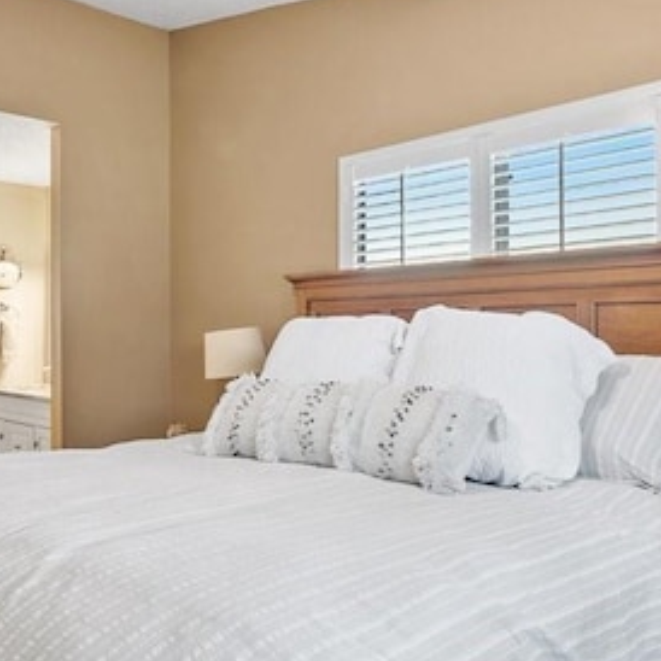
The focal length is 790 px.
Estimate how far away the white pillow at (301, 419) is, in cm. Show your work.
Edges: (255, 433), (334, 433)
Real size ≈ 23.9 cm
Size in pixels = 334 - 255 = 79 px
Distance from the camera = focal length · real size / size in pixels = 790 · 23.9 / 79 = 239.0 cm
